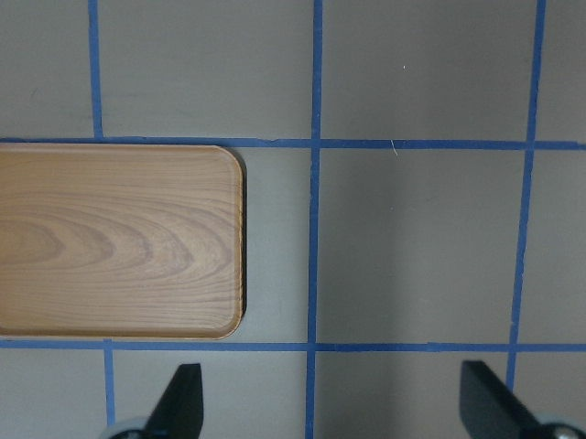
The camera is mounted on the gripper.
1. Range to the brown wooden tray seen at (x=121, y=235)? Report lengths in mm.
488 mm
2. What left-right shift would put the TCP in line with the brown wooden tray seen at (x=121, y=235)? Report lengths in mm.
215 mm left
